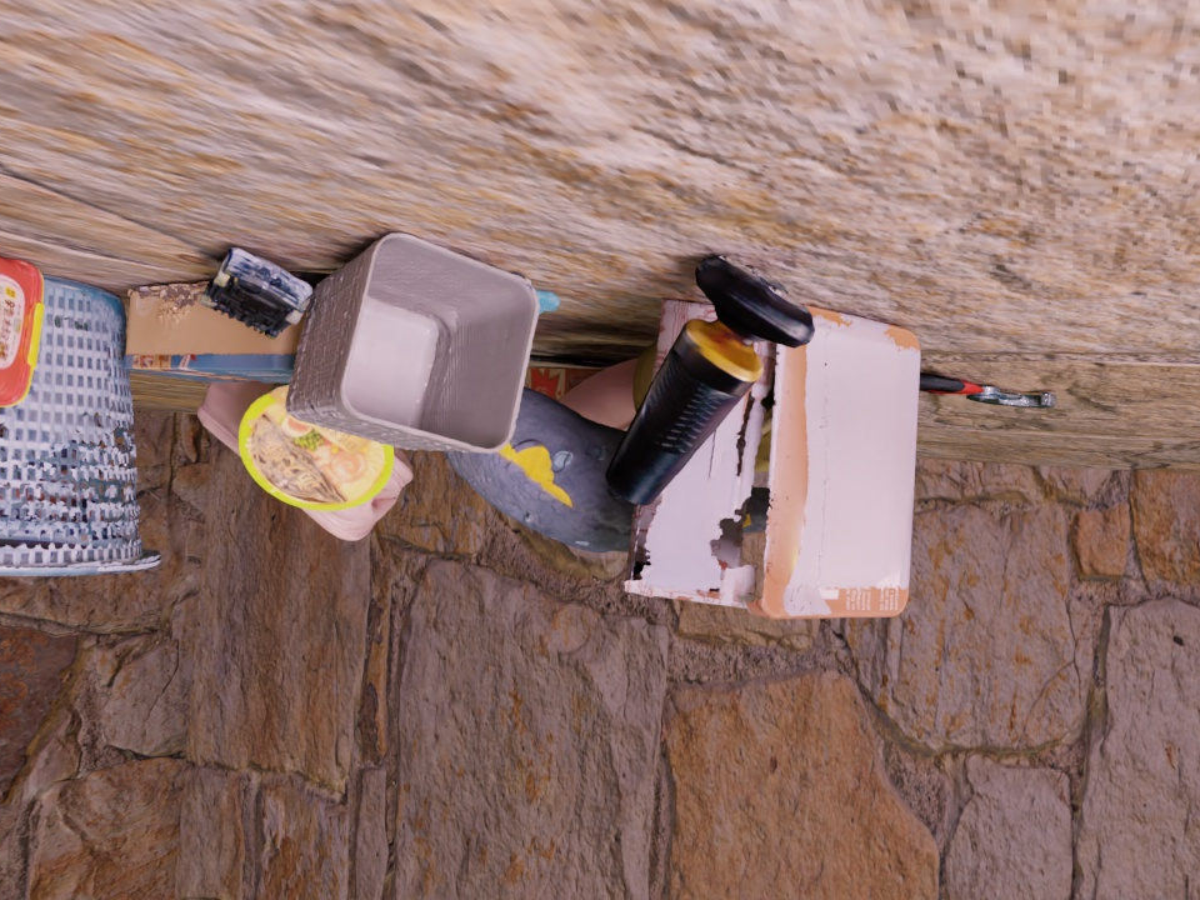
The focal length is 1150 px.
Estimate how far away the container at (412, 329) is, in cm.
59.0
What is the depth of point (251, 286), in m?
0.607
